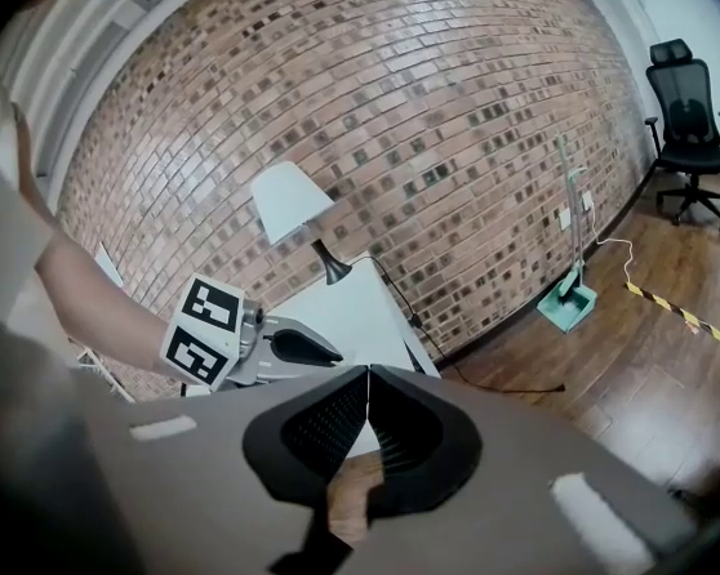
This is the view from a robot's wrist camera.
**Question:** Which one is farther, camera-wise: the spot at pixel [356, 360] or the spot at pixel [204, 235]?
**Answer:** The spot at pixel [204, 235].

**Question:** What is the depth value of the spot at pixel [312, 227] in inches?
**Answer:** 25.8 inches.

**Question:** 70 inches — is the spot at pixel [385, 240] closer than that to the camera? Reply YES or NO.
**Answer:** YES.

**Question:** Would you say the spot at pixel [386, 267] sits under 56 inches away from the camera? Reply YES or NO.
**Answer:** YES.

